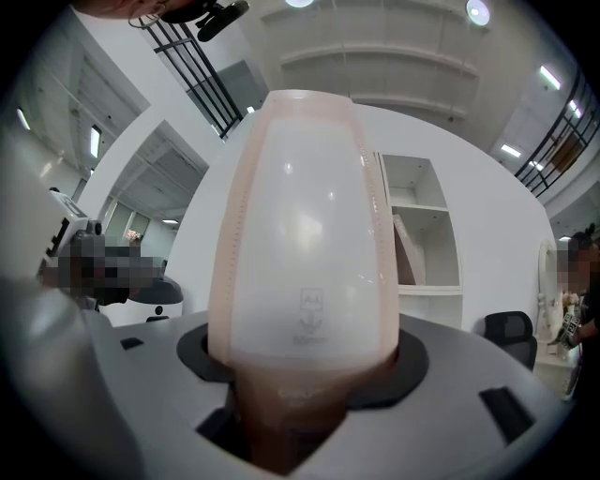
### Can you measure the spot at pixel x=180, y=177 to the spot at pixel x=428, y=203, in centimeters?
It's about 282 centimeters.

### Need to know the nearer one: the spot at pixel x=180, y=177 or the box at x=305, y=233.
The box at x=305, y=233, by the look of it.

### Order the spot at pixel x=192, y=203 and the spot at pixel x=297, y=225 by distance to the camera: which is closest?
The spot at pixel x=297, y=225 is the nearer one.

